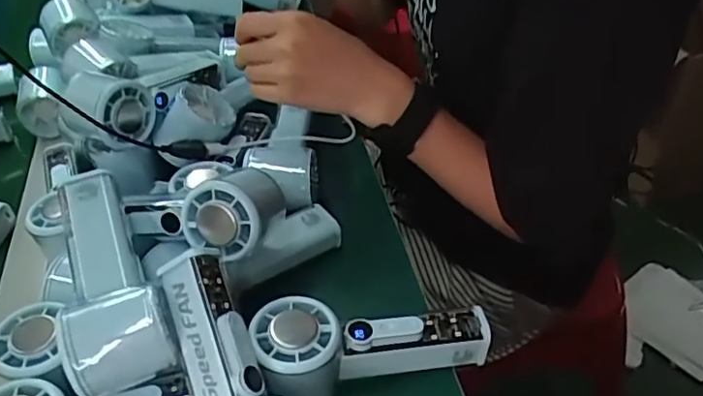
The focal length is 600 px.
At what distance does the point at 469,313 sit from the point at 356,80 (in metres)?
0.185

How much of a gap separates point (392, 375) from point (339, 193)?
0.198 metres

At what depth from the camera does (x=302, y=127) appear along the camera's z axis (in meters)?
0.518

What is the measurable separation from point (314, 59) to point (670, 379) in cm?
105.6

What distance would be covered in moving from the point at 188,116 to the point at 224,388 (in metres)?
0.262

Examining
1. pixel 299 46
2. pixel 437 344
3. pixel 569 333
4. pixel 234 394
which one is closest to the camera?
pixel 234 394

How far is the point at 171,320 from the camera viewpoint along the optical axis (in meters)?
0.359

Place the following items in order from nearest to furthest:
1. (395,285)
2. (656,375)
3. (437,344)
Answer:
1. (437,344)
2. (395,285)
3. (656,375)

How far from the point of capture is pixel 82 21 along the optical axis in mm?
615

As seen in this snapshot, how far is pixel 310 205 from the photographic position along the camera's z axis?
1.646 ft

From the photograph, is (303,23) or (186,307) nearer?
(186,307)

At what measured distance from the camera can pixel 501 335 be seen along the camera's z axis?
0.679 meters

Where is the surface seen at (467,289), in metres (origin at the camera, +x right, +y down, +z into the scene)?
(0.126, 0.101, 0.657)

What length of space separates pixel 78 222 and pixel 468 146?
11.50 inches

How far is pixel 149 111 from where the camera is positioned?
517 millimetres

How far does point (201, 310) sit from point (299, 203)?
0.173m

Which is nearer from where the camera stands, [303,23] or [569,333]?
[303,23]

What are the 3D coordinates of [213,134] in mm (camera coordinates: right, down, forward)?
(-120, -55, 522)

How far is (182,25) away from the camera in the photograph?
0.663m

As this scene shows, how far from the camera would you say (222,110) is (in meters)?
0.536

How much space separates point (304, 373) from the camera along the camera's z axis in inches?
13.94

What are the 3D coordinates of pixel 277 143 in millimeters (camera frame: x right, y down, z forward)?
(-67, -49, 542)

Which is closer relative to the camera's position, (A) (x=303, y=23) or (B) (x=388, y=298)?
(A) (x=303, y=23)
